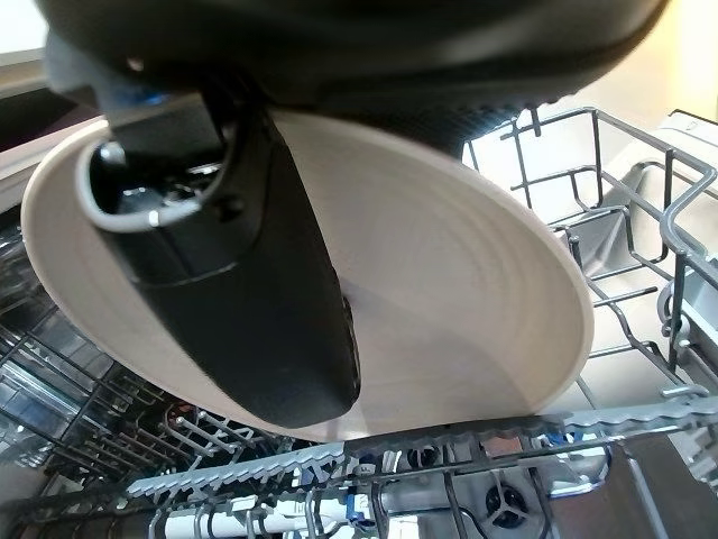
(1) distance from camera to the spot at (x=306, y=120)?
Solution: 6.2 centimetres
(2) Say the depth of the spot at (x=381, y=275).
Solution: 12.7 centimetres
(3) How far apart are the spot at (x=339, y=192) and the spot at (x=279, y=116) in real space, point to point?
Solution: 3.0 centimetres
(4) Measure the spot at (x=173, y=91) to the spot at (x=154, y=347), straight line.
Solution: 17.3 centimetres
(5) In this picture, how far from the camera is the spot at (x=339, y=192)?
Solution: 9.1 centimetres
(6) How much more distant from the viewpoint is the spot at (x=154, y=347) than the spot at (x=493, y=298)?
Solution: 5.7 centimetres
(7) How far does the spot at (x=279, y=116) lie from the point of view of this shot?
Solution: 6.3 centimetres
